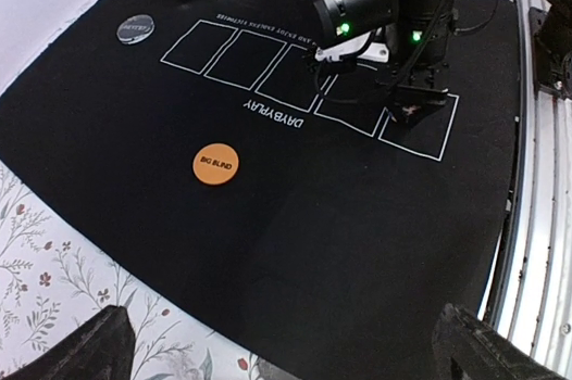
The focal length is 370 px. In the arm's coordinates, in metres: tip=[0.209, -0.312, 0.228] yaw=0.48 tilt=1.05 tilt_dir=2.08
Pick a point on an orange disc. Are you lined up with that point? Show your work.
Orange disc: pixel (216, 162)
Spot straight below the gripper: (299, 355)
Offset right in the picture ≈ -0.082 m
Offset up in the picture ≈ 0.191 m
Picture right, in the arm's axes = (cos(yaw), sin(yaw)) = (cos(0.48), sin(0.48)) = (0.887, 0.462)
Picture up, in the arm's axes = (-sin(yaw), cos(yaw)) = (-0.462, 0.887)
Move = offset right × picture right + offset up × picture up = -0.082 × (0.887, 0.462) + 0.191 × (-0.462, 0.887) = (-0.161, 0.132) m
New position = tip + move = (0.209, -0.312) + (-0.161, 0.132) = (0.048, -0.180) m
Distance to move = √((-0.161)² + 0.132²) = 0.208 m
Lined up (within 0.02 m)? 0.208 ≥ 0.02, so no
